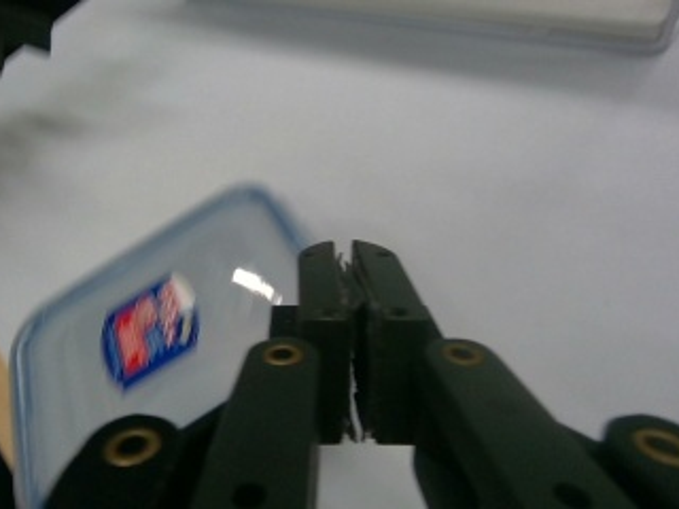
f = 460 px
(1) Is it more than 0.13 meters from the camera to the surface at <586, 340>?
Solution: Yes.
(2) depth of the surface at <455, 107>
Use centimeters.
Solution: 25.8 centimeters or so.
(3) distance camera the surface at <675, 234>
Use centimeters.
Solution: Maybe 18.8 centimeters.
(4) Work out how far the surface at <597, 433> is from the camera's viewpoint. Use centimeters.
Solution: That's 15.7 centimeters.
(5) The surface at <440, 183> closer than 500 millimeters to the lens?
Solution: Yes.
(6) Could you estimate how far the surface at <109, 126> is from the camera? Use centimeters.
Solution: Roughly 34.7 centimeters.
